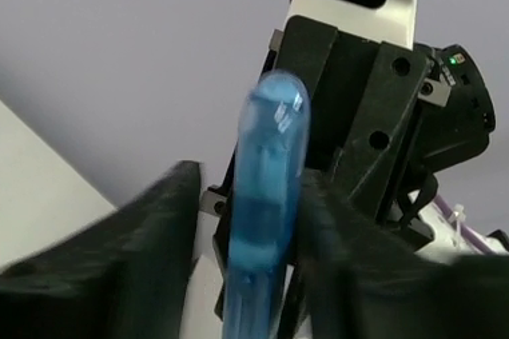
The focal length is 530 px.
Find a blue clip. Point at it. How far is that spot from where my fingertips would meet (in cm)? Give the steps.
Where the fingertips would meet: pixel (247, 177), depth ≈ 14.9 cm
Blue clip: pixel (275, 112), depth ≈ 9.9 cm
Forward = object depth − fingertip depth = 9.9 − 14.9 = -5.0 cm
Right of the fingertips ≈ 0.7 cm
Down from the fingertips ≈ -1.8 cm
Total distance = √(forward² + right² + down²) = √((-5.0)² + 0.7² + (-1.8)²) = 5.4 cm
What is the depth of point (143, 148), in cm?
79.1
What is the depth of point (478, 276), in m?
0.03
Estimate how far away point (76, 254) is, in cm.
8.3
